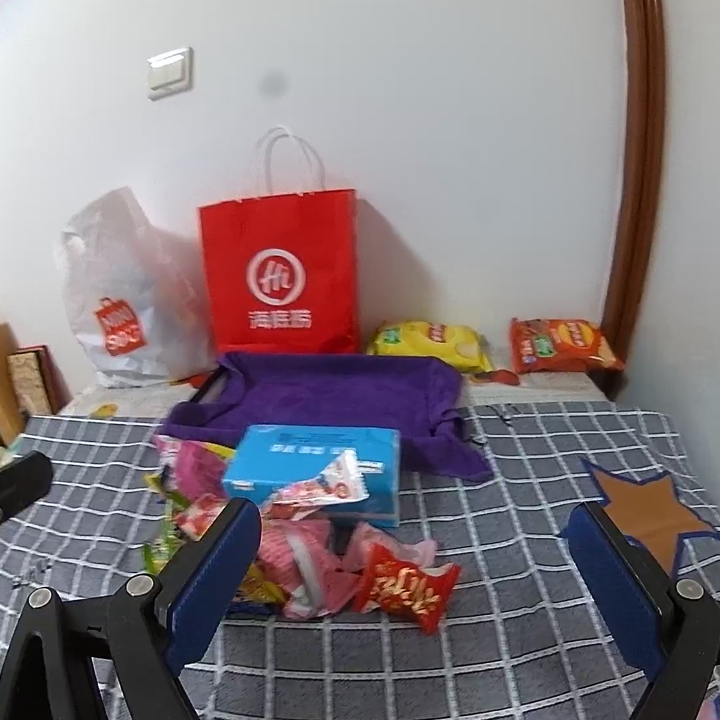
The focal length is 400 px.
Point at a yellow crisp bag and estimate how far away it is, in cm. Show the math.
Position in the image: (456, 345)
Edges: (377, 332), (484, 353)
Size in the image = √((484 - 377)² + (353 - 332)²) = 109 px
True size ≈ 17.3 cm
Depth = focal length × true size / size in the image = 400 × 17.3 / 109 = 63.5 cm
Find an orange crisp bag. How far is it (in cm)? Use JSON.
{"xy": [542, 345], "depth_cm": 64.4}
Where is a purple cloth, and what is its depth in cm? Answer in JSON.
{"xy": [372, 391], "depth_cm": 55.7}
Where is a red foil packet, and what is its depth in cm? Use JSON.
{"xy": [401, 587], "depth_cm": 26.3}
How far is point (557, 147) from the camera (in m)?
0.545
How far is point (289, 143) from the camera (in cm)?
52.1
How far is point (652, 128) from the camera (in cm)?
47.1
